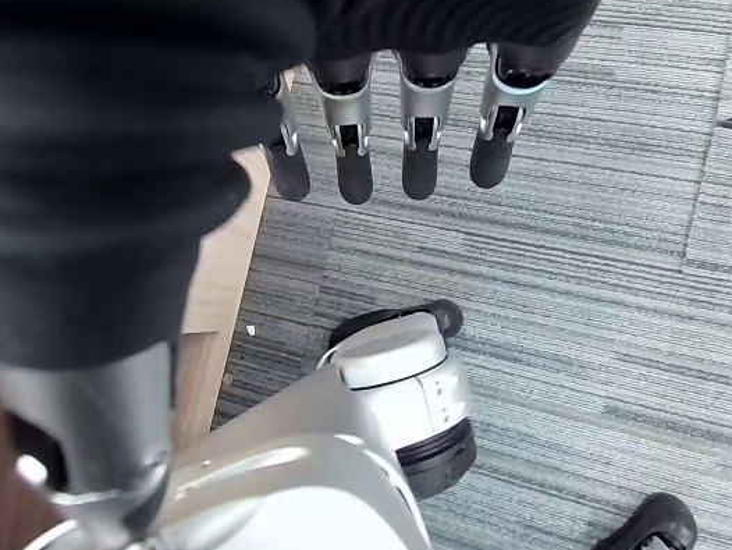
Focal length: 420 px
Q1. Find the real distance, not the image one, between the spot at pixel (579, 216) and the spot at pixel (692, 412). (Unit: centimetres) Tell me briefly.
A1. About 28.1 centimeters apart.

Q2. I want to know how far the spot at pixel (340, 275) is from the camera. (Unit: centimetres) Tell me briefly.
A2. I'd estimate 63.4 centimeters.

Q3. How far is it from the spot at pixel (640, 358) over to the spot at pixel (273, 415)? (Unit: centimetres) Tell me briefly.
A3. Close to 51.4 centimeters.

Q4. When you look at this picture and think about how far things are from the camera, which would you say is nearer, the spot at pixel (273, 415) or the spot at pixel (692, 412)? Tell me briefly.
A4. Pretty sure it's the spot at pixel (273, 415).

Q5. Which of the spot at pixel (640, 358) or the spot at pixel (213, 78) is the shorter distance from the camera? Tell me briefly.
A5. Should be the spot at pixel (213, 78).

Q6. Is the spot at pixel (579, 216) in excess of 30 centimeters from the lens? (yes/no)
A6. yes

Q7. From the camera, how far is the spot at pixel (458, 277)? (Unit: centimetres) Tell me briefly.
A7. About 59.8 centimeters from the camera.

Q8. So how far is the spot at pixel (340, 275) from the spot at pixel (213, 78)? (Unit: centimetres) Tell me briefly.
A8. I'd say 58.7 centimeters.

